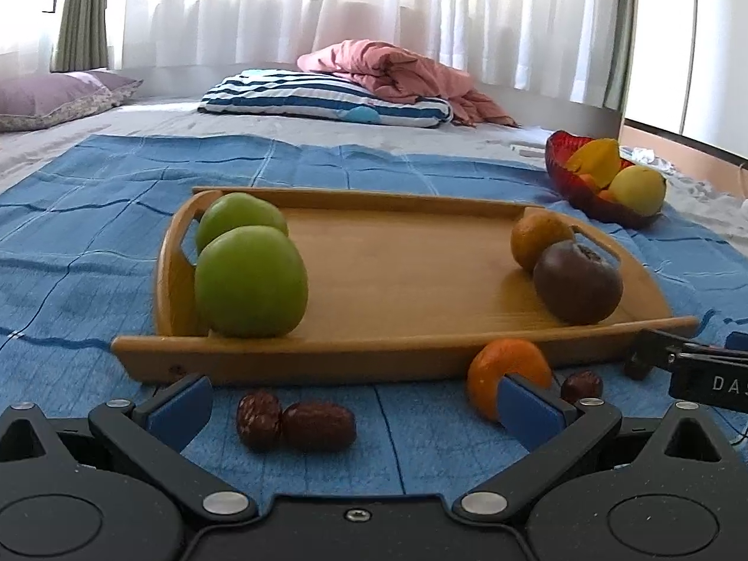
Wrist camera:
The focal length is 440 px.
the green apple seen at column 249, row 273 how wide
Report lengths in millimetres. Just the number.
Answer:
54
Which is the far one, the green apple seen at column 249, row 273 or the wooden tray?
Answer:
wooden tray
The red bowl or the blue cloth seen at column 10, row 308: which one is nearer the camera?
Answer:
blue cloth
